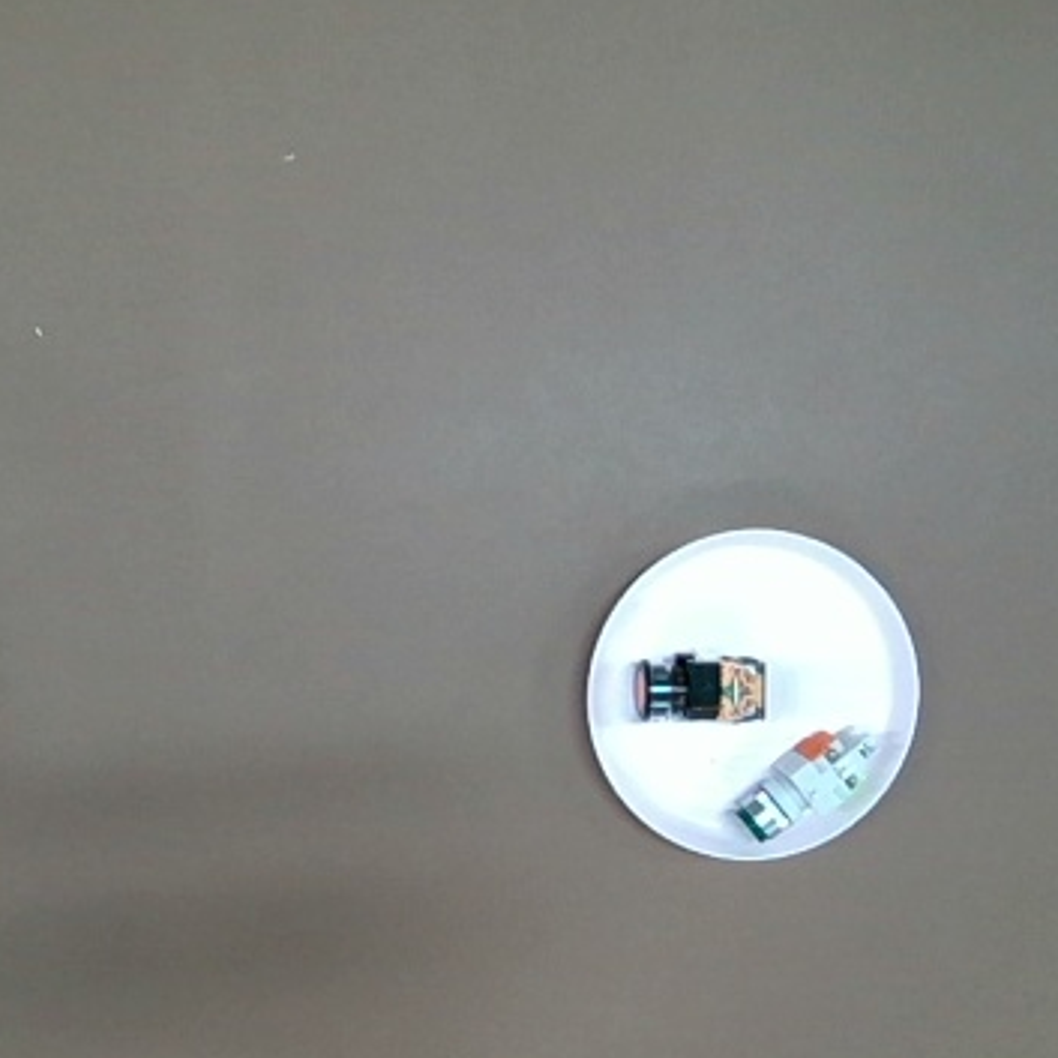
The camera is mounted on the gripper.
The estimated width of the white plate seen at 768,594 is 185 millimeters.
